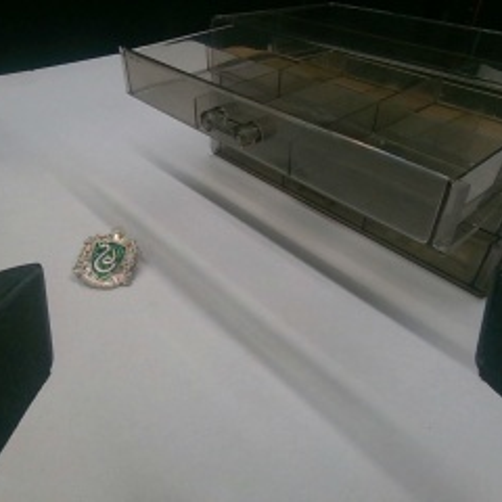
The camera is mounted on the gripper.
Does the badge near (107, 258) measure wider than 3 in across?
no

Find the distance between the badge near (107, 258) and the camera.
~25.5 cm

